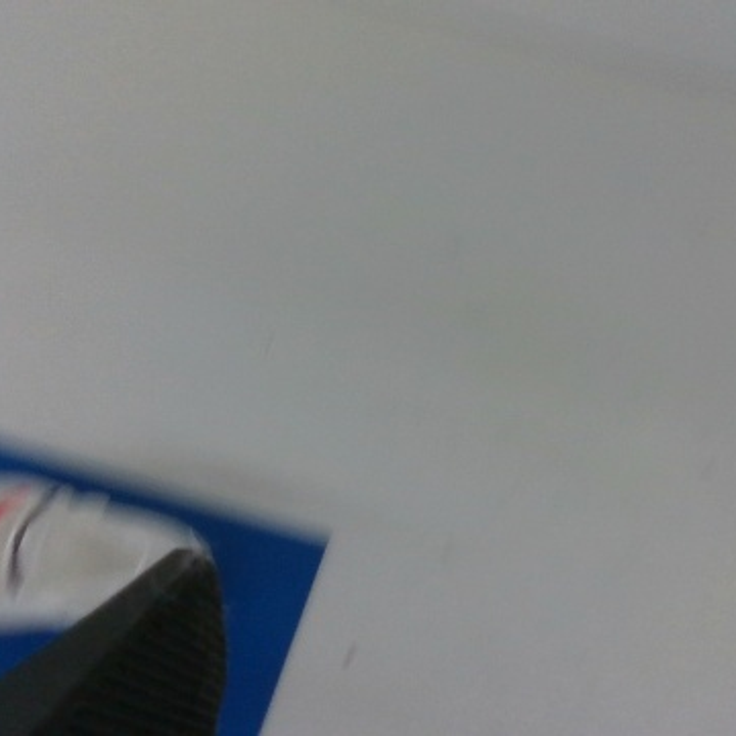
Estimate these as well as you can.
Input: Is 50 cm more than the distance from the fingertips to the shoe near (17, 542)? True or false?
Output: true
